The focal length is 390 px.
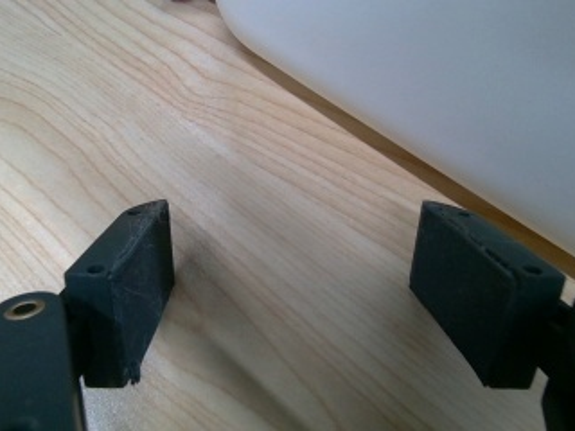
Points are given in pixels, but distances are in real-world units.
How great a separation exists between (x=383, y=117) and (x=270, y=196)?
0.129 ft

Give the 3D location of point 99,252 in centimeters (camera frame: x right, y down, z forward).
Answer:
(-3.4, 0.7, 6.9)

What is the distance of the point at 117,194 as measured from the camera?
11.5 cm

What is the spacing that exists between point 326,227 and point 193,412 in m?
0.059

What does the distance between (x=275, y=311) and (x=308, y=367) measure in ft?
0.051

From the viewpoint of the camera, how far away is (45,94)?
132 millimetres

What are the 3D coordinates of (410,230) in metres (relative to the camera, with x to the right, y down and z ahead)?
(0.035, 0.004, 0.115)

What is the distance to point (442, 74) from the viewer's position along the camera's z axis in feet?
0.297

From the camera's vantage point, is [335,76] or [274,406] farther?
[335,76]

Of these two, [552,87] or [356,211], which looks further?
[356,211]

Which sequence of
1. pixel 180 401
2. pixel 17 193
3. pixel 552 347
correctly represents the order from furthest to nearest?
pixel 17 193 → pixel 180 401 → pixel 552 347

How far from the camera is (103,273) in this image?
0.063m

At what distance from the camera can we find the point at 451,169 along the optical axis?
0.356 ft

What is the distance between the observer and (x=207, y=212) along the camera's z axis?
114 millimetres

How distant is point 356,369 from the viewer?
0.315ft

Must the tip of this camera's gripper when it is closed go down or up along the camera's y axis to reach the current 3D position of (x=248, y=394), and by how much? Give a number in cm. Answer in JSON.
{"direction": "down", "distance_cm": 3.6}

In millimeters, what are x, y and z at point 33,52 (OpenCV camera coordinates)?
(-97, -62, 142)

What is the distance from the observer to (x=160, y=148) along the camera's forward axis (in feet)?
0.407

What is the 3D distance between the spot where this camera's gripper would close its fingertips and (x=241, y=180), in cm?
2.4

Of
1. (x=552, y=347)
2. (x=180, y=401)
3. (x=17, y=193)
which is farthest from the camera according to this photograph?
(x=17, y=193)

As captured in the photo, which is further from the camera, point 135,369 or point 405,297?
point 405,297

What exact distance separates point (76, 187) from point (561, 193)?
0.421 feet

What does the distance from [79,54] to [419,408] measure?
6.32 inches

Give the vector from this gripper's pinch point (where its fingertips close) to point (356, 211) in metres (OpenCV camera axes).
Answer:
(0.019, -0.008, 0.004)

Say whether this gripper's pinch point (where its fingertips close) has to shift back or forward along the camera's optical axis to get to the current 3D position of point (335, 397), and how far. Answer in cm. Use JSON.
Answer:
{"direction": "back", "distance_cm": 2.0}

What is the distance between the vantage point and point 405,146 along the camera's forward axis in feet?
0.374

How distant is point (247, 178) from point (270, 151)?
13 millimetres
